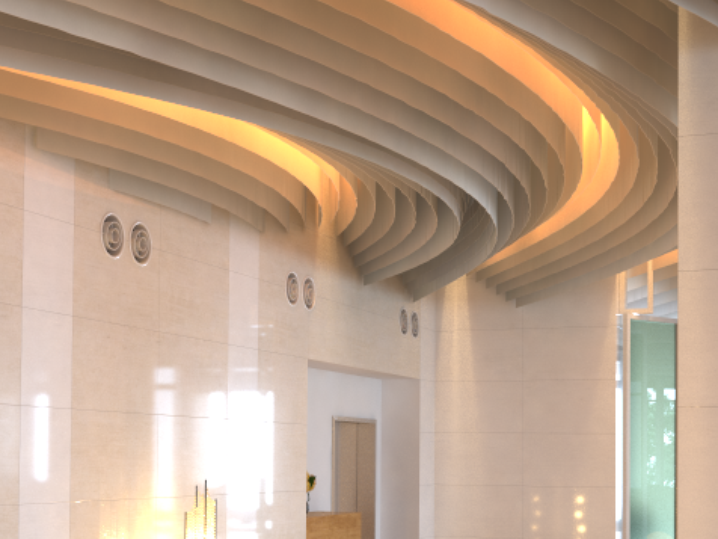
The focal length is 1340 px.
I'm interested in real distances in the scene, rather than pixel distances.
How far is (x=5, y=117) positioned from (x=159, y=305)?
2.39 metres

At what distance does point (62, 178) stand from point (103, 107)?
0.67m

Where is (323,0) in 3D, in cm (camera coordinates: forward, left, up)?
(667, 18, 129)

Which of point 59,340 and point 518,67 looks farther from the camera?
point 59,340

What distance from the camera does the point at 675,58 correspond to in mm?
7161

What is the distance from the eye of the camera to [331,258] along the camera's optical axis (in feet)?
45.5

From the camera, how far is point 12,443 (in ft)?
28.2

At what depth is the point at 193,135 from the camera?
386 inches

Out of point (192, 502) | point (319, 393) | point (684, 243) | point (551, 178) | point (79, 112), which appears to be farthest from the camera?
point (319, 393)

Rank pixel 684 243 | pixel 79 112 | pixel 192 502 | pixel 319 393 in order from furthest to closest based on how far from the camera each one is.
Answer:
pixel 319 393 → pixel 192 502 → pixel 79 112 → pixel 684 243

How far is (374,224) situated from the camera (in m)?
13.3

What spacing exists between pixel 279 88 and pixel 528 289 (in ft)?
29.9

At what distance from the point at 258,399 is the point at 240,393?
37 centimetres

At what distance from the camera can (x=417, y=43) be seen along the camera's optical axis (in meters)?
7.39

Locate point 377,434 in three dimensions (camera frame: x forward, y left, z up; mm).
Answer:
(16374, -233, -2023)

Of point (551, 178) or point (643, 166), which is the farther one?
point (551, 178)

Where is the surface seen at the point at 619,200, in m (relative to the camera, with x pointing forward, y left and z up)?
(11.72, -2.24, 0.58)

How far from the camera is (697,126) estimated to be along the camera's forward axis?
20.7 ft

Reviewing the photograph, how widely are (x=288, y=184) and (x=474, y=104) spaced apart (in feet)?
11.6

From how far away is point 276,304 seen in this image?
12550mm

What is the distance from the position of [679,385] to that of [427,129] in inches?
112

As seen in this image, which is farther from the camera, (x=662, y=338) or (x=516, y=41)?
(x=662, y=338)

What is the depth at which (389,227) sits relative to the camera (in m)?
12.4
